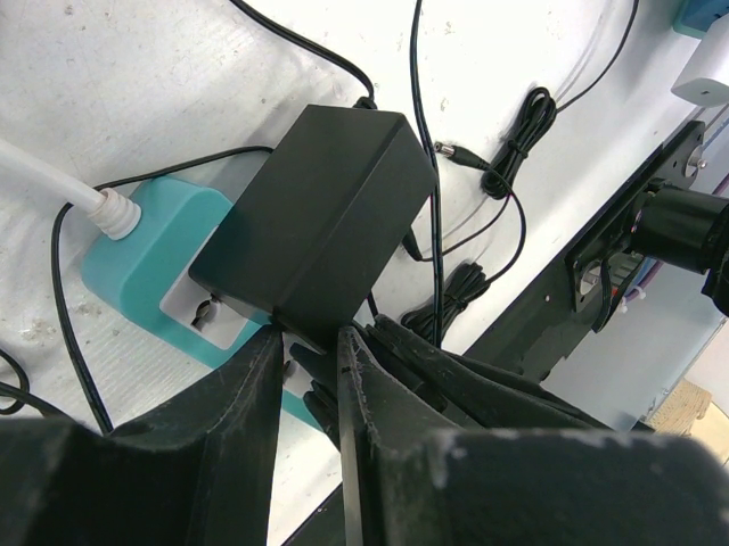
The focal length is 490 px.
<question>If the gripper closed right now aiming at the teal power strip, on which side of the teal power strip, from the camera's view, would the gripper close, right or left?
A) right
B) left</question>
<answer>A) right</answer>
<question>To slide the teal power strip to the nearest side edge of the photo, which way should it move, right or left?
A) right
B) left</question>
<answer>B) left</answer>
